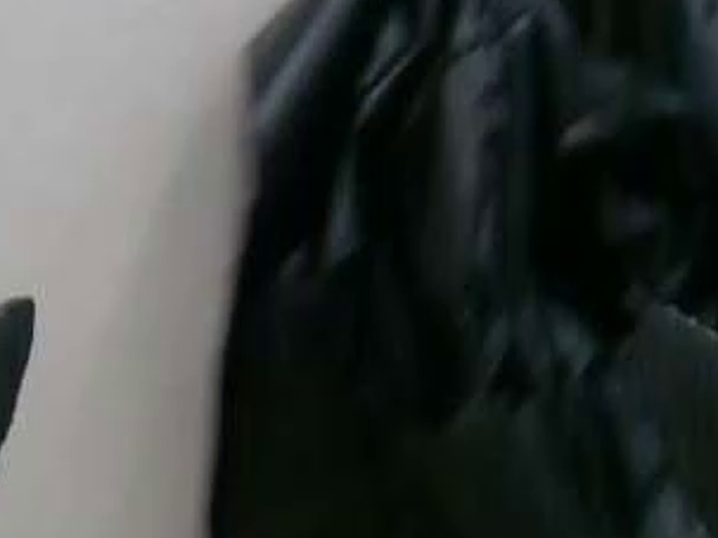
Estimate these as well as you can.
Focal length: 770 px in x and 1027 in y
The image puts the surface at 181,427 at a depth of 34.7 cm.
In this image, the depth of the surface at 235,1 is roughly 32.3 cm.
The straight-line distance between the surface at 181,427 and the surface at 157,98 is 11.3 cm.
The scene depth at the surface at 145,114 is 31.5 cm.
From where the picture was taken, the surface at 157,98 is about 31.5 cm away.
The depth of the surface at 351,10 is 30.0 cm.
